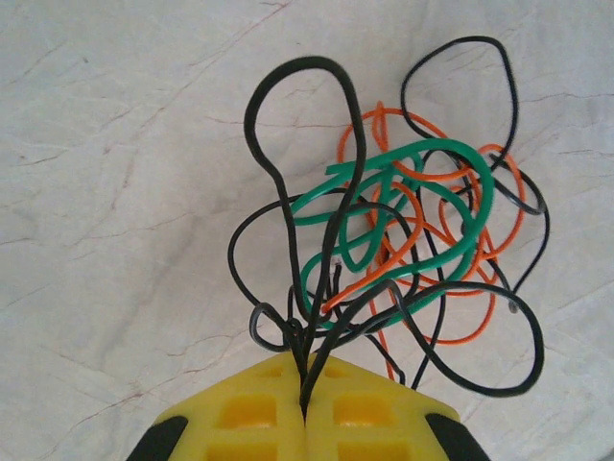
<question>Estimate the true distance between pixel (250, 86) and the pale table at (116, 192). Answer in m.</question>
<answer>Roughly 0.058 m.</answer>
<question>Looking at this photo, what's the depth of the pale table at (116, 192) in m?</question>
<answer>Roughly 0.126 m.</answer>
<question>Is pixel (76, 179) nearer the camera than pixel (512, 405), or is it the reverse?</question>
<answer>Pixel (76, 179).</answer>
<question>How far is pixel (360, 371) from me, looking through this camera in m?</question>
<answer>Roughly 0.078 m.</answer>
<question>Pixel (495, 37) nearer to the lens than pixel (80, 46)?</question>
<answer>No.</answer>
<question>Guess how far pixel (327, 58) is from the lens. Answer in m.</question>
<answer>Roughly 0.132 m.</answer>
